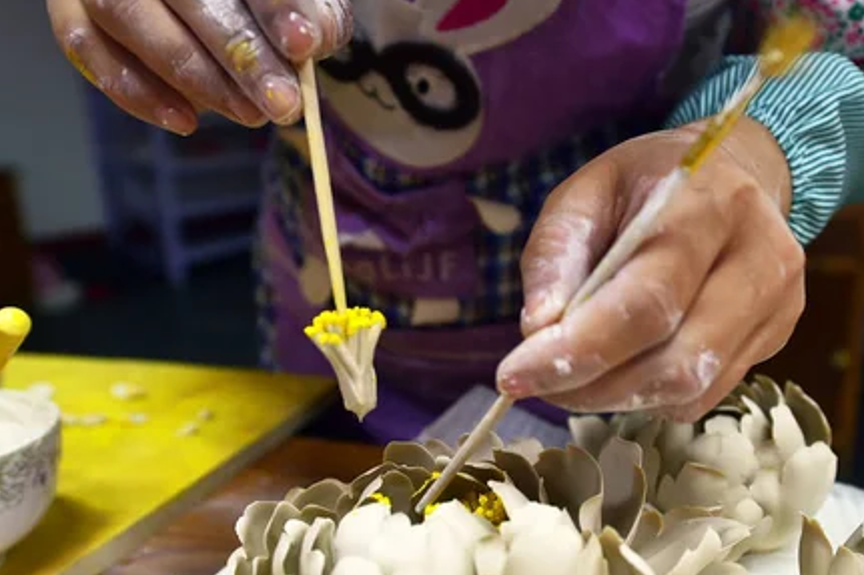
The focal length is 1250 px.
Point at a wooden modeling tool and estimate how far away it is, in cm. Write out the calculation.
Pixel: (648, 213)
Opposite edges: (415, 509), (804, 21)
Span in the image = √((804 − 415)² + (509 − 21)²) = 624 px
Physical span ≈ 18.0 cm
Depth = focal length × physical span / span in the image = 1250 × 18.0 / 624 = 36.1 cm
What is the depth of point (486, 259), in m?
0.63
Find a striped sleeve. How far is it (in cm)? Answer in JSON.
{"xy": [810, 131], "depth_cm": 50.1}
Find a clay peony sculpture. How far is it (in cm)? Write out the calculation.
Pixel: (734, 459)
Opposite edges: (574, 439), (834, 471)
Span in the image = √((834 − 574)² + (471 − 439)²) = 262 px
Physical span ≈ 9.2 cm
Depth = focal length × physical span / span in the image = 1250 × 9.2 / 262 = 43.9 cm
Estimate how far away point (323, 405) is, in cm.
67.4
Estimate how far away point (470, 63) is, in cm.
57.6
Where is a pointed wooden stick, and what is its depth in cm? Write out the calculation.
Pixel: (321, 181)
Opposite edges: (305, 63), (341, 309)
Span in the image = √((341 − 305)² + (309 − 63)²) = 249 px
Physical span ≈ 8.7 cm
Depth = focal length × physical span / span in the image = 1250 × 8.7 / 249 = 43.7 cm
